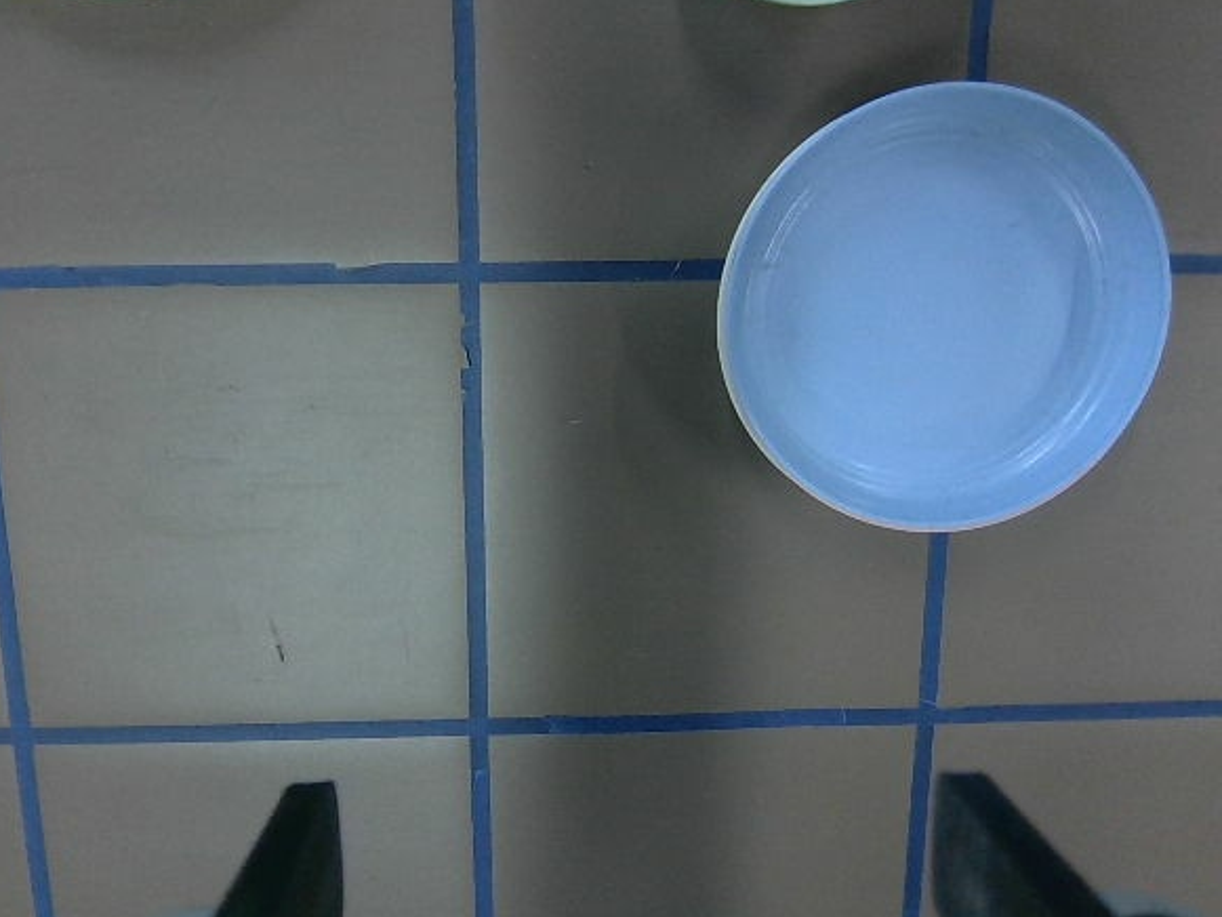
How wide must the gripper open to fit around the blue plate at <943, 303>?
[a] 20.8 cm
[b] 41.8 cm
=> a
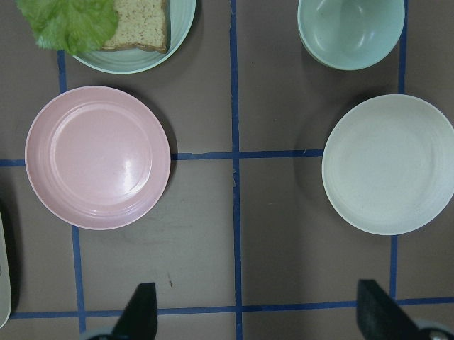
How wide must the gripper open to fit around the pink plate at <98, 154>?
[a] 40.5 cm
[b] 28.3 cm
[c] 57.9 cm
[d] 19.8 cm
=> d
